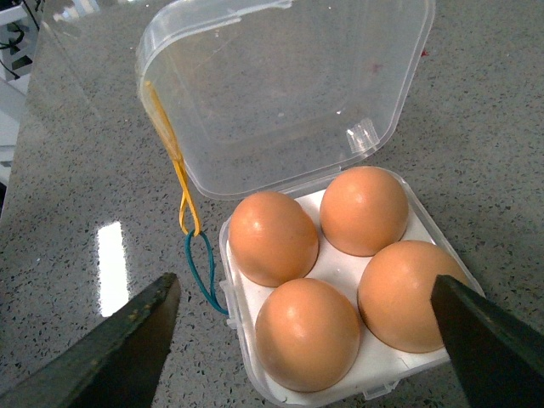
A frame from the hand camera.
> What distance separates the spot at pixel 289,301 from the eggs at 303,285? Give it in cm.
0.8 centimetres
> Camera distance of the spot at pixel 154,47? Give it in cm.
9.6 centimetres
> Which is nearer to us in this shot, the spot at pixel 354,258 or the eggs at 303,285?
the eggs at 303,285
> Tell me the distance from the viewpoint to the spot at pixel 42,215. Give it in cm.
25.5 centimetres
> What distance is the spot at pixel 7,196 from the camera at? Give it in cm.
27.4 centimetres
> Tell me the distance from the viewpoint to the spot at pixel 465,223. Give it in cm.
19.4 centimetres
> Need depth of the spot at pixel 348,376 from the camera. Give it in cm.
12.6 centimetres
